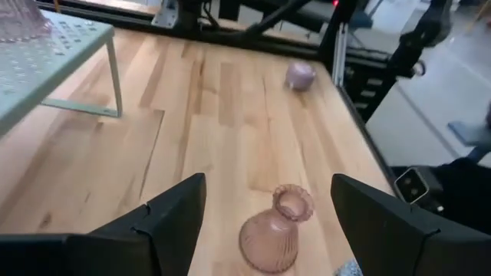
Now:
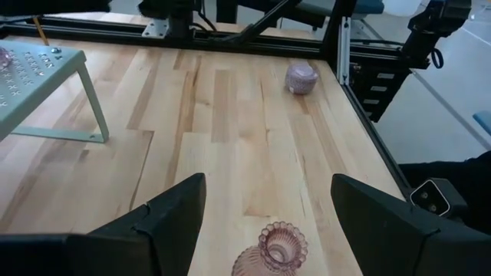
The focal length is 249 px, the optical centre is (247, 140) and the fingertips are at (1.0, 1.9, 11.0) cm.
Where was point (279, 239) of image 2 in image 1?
[289, 198]
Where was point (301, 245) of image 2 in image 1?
[308, 203]
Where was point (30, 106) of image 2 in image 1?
[69, 69]
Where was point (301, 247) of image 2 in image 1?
[308, 204]
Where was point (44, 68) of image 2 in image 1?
[81, 37]
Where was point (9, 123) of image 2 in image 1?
[47, 87]
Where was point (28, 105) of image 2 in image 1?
[70, 67]
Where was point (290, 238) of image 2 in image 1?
[299, 198]
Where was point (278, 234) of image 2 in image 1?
[288, 193]
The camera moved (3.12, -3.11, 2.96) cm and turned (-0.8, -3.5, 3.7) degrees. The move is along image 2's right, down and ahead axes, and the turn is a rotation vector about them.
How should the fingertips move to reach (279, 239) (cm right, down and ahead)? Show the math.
Same point in image 1: (289, 198)
Lens distortion: small
Corrected for the turn = (289, 198) rotated by (0.8, 3.5, -3.7) degrees = (308, 192)
Parallax in y = 192 - 239 = -47 px
Pixels from centre = 192 - 140 = 52 px
Depth = (focal length * move down - pixels from centre * move ahead) / parallax = (249 * (-3.11) - 52 * 2.96) / (-47) = (-774.39 - 153.92) / (-47) = -928.31 / (-47) = 19.8 cm
Right of the camera = (x - centre x) * depth / focal length = (279 - 247) * 19.8 / 249 = 2.5 cm
Down from the camera = (y - centre y) * depth / focal length = (239 - 140) * 19.8 / 249 = 7.9 cm
From the fingertips = (right, down, depth) - fingertips = (2.5, 7.9, 19.8) - (1.0, 1.9, 11.0) = (1.5, 6.0, 8.8) cm
Between the fingers? no
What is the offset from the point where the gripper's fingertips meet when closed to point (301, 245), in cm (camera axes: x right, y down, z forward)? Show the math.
Same point in image 1: (308, 203)
Lens distortion: small
Corrected for the turn = (308, 203) rotated by (0.8, 3.5, -3.7) degrees = (328, 196)
Parallax in y = 196 - 245 = -49 px
Pixels from centre = 196 - 140 = 56 px
Depth = (focal length * move down - pixels from centre * move ahead) / parallax = (249 * (-3.11) - 56 * 2.96) / (-49) = (-774.39 - 165.76) / (-49) = -940.15 / (-49) = 19.2 cm
Right of the camera = (x - centre x) * depth / focal length = (301 - 247) * 19.2 / 249 = 4.2 cm
Down from the camera = (y - centre y) * depth / focal length = (245 - 140) * 19.2 / 249 = 8.1 cm
From the fingertips = (right, down, depth) - fingertips = (4.2, 8.1, 19.2) - (1.0, 1.9, 11.0) = (3.2, 6.2, 8.2) cm
Between the fingers? no
